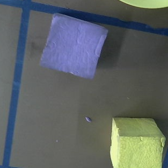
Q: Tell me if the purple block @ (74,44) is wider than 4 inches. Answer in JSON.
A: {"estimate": false}
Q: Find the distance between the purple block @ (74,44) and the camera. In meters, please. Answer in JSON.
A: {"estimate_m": 0.27}
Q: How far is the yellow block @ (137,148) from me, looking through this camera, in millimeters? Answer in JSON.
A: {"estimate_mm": 303}
